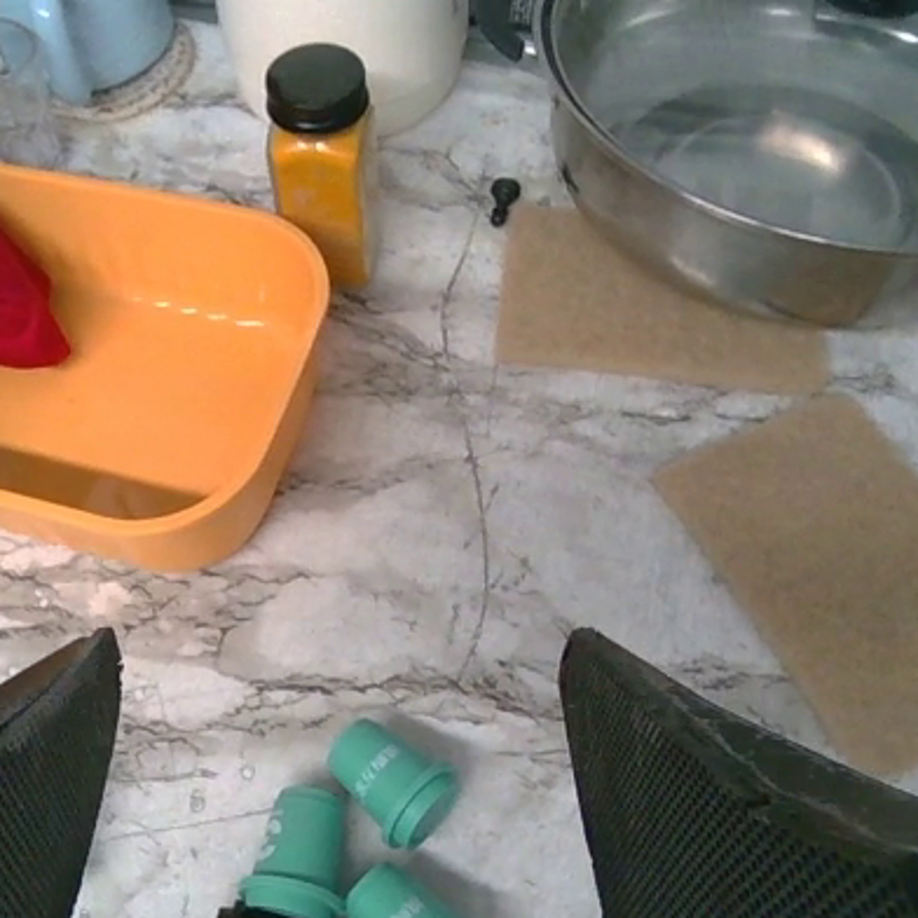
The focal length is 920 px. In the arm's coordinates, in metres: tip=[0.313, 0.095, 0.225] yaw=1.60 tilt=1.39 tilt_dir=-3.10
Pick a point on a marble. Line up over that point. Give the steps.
Marble: at (467, 511)
Going straight down, the gripper lands at: (377, 877)
Error right in the image ≈ 0.041 m
Error up in the image ≈ 0.156 m
Image right, in the arm's axes = (cos(yaw), sin(yaw)) = (cos(1.60), sin(1.60)) = (-0.029, 1.000)
Image up, in the arm's axes = (-sin(yaw), cos(yaw)) = (-1.000, -0.029)
Move = error right · image right + error up · image up = 0.041 · (-0.029, 1.000) + 0.156 · (-1.000, -0.029) = (-0.157, 0.036) m
Goal = tip + move = (0.313, 0.095) + (-0.157, 0.036) = (0.156, 0.131) m
Distance to move = √((-0.157)² + 0.036²) = 0.161 m
Already lined up (within 0.02 m)? 0.161 ≥ 0.02, so no
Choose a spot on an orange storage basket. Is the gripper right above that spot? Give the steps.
Orange storage basket: at (139, 453)
Going straight down, the gripper lands at: (377, 877)
Error right in the image ≈ -0.107 m
Error up in the image ≈ 0.189 m
Image right, in the arm's axes = (cos(yaw), sin(yaw)) = (cos(1.60), sin(1.60)) = (-0.029, 1.000)
Image up, in the arm's axes = (-sin(yaw), cos(yaw)) = (-1.000, -0.029)
Move = error right · image right + error up · image up = -0.107 · (-0.029, 1.000) + 0.189 · (-1.000, -0.029) = (-0.186, -0.112) m
Goal = tip + move = (0.313, 0.095) + (-0.186, -0.112) = (0.127, -0.017) m
Distance to move = √((-0.186)² + (-0.112)²) = 0.217 m
Lined up (within 0.02 m)? 0.217 ≥ 0.02, so no
